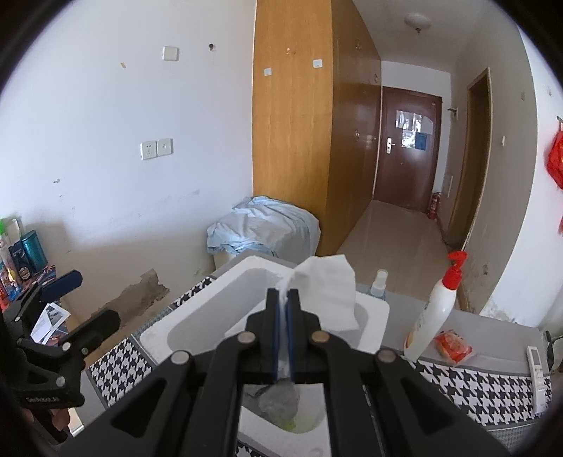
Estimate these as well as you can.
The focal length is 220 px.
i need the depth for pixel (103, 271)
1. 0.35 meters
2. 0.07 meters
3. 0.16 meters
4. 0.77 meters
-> 4
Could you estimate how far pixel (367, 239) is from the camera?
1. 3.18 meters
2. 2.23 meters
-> 2
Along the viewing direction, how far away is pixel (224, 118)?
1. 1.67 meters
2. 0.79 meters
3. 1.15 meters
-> 3
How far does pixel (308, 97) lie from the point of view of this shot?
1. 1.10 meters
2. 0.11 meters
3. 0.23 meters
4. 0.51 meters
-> 1
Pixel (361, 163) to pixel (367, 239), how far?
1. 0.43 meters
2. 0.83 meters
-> 2
